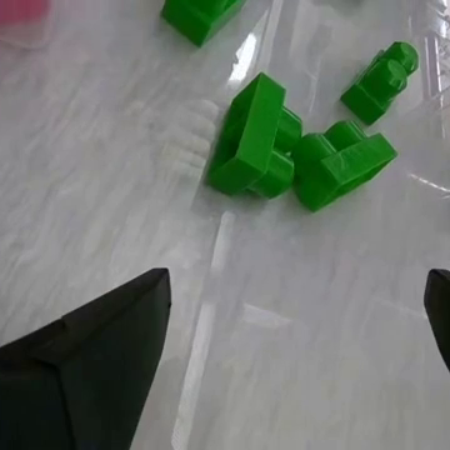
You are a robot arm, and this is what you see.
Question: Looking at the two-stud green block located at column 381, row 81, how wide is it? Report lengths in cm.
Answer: 2.9 cm

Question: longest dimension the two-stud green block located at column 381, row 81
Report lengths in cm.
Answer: 6.6 cm

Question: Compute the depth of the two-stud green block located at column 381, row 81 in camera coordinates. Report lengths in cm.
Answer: 28.5 cm

